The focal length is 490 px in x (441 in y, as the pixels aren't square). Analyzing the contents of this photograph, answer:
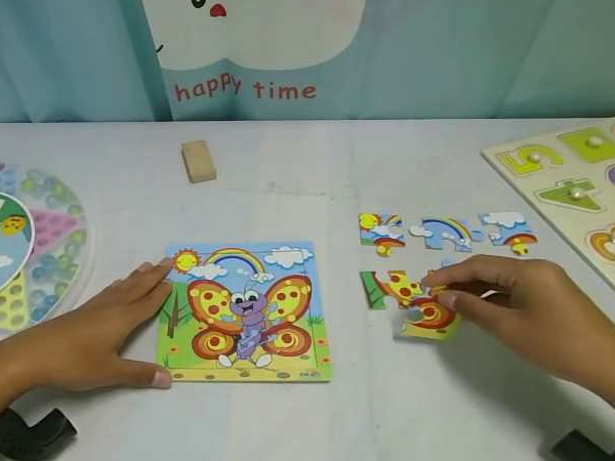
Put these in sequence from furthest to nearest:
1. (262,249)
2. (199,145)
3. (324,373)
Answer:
(199,145) > (262,249) > (324,373)

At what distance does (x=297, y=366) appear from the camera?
0.42 m

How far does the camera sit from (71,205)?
0.49 metres

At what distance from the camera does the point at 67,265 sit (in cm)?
44.7

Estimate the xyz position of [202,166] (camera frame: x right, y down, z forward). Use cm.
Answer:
(-11.9, -8.0, 54.2)

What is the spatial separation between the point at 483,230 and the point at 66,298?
41.5 centimetres

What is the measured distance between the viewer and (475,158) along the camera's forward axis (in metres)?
0.60

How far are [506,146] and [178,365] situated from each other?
451mm

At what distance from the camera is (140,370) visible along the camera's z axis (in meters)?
0.38

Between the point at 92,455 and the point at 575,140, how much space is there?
0.61 metres

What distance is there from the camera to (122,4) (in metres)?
0.45

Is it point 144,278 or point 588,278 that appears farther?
point 588,278

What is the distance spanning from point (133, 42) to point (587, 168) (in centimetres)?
51.3

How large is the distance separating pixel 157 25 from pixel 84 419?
416mm

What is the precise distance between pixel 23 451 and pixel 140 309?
0.14 metres

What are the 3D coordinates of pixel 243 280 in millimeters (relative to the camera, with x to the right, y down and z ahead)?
(-62, 54, 470)

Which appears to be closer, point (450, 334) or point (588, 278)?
point (450, 334)

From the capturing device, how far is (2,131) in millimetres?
567

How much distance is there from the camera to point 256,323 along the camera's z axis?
446 millimetres

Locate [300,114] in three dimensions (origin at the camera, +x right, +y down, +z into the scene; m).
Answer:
(-0.009, -0.165, 0.621)

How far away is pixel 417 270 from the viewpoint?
19.52 inches

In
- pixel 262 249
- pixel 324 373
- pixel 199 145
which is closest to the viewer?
pixel 324 373
